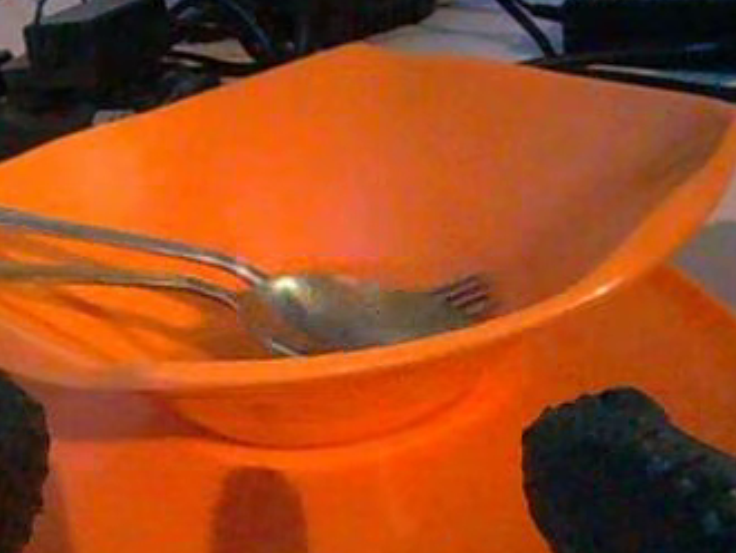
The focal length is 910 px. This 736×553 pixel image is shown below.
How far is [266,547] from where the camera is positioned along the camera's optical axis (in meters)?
0.184

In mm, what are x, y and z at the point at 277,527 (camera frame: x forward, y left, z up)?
(189, 20, -54)

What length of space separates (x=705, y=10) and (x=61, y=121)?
304 mm

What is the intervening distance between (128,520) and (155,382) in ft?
0.215

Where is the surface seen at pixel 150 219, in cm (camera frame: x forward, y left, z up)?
(28.0, 6.9, 1.8)

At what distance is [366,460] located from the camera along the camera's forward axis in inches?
8.05

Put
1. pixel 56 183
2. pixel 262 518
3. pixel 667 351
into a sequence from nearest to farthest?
1. pixel 262 518
2. pixel 667 351
3. pixel 56 183

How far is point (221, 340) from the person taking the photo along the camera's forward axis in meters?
0.242

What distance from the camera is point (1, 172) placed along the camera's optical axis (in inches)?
10.10

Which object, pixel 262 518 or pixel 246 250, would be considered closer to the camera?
pixel 262 518

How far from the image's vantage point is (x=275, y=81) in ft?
1.001

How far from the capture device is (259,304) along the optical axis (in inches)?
9.31

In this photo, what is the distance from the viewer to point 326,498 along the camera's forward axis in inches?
7.68

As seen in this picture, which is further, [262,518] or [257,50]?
[257,50]

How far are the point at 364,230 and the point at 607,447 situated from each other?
19.9 cm

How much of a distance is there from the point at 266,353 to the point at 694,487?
16.8 centimetres

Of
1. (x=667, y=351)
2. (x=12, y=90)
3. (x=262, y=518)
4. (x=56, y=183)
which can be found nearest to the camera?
(x=262, y=518)

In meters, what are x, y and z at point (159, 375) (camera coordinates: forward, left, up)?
(0.145, 0.035, -0.016)

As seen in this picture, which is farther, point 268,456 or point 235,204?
point 235,204

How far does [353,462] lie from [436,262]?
8.3cm

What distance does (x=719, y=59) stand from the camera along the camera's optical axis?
424 millimetres

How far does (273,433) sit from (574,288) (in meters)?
0.080

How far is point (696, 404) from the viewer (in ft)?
0.682
